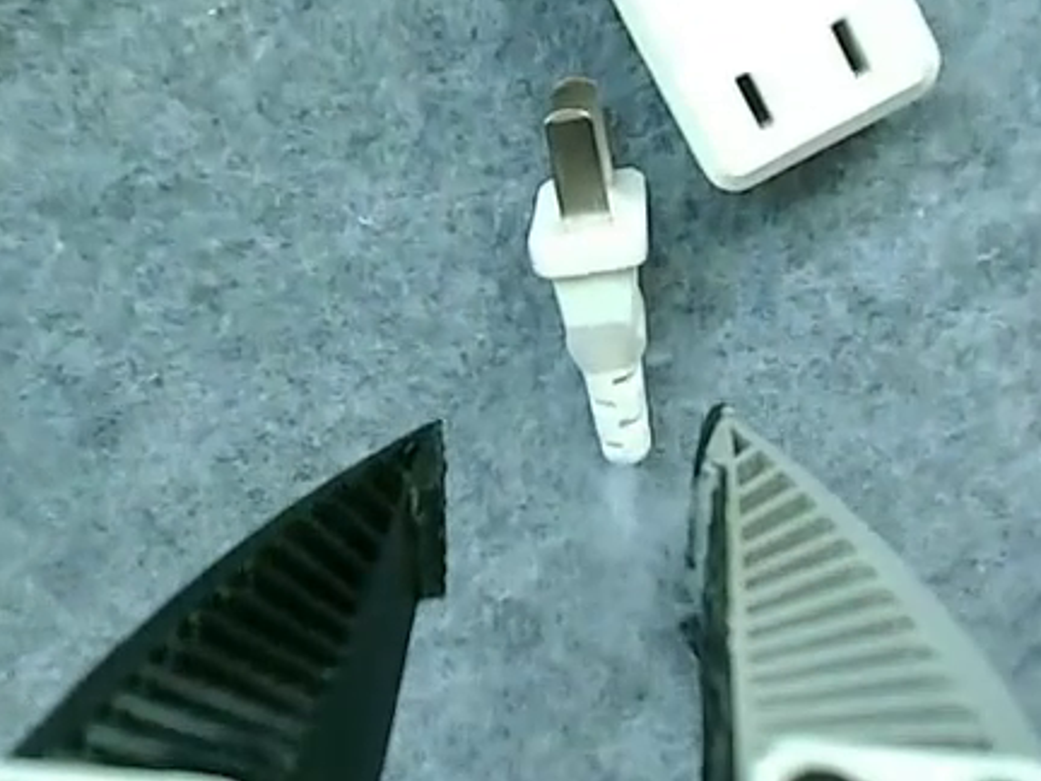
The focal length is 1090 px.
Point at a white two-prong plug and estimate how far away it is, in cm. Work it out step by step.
Position in the image: (589, 244)
Endpoints: (586, 80), (589, 401)
Size in pixels = sqrt((589 - 586)**2 + (401 - 80)**2) = 321 px
True size ~ 4.3 cm
Distance from the camera = focal length * true size / size in pixels = 1090 * 4.3 / 321 = 14.6 cm
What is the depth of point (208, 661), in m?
0.09
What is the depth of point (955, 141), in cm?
14.6
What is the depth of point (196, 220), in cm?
15.2
